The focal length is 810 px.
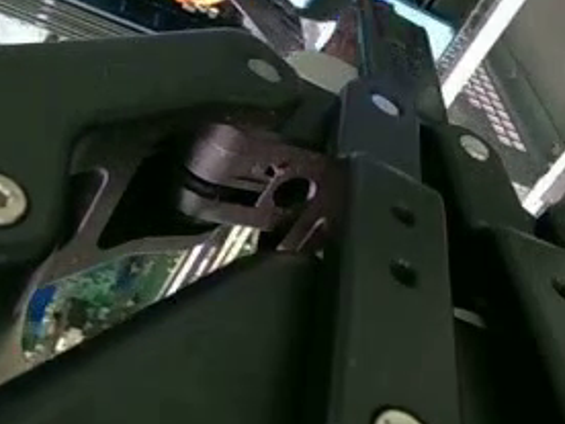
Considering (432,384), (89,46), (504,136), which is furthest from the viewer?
(504,136)

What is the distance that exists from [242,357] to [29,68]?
0.134ft

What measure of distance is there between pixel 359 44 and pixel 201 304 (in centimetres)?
7.7

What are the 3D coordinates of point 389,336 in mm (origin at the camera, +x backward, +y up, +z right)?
(-78, -12, 10)

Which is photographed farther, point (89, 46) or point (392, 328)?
point (89, 46)

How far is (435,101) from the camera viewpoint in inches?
5.53

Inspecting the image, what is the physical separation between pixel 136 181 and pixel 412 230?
40 mm

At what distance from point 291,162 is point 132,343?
5.0 centimetres

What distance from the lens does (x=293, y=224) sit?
11.6 cm

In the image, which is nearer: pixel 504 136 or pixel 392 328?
pixel 392 328

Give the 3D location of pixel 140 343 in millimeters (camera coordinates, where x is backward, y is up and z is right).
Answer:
(-76, -12, -13)

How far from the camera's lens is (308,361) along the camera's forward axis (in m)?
0.080

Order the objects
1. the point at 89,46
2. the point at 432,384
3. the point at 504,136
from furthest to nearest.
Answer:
the point at 504,136 > the point at 89,46 > the point at 432,384

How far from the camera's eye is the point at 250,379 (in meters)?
0.077

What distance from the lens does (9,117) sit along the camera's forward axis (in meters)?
0.084

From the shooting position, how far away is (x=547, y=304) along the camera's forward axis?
9.3cm

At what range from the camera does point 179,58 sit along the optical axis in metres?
0.107

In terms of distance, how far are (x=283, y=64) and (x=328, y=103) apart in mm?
11

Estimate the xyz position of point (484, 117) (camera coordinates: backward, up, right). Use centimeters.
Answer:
(-28.6, 3.4, 7.2)

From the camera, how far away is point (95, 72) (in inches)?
3.80

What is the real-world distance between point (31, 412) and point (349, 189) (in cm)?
4.5

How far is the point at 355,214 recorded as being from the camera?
9.2 centimetres
